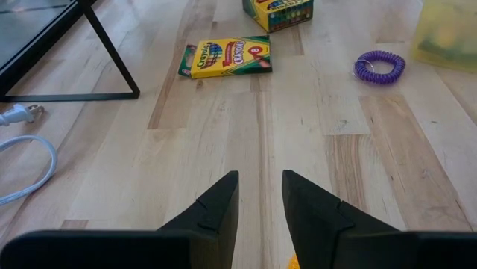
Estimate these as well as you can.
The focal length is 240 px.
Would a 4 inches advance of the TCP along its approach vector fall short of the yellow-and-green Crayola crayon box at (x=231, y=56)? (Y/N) Y
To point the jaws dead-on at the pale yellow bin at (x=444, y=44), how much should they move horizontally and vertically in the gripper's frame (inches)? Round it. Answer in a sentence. Slide 8 inches right and 2 inches up.
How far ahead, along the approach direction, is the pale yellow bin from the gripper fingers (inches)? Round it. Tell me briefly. Estimated 6 inches.
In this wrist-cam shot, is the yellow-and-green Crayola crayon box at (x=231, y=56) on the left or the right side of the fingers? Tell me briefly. Should be left.
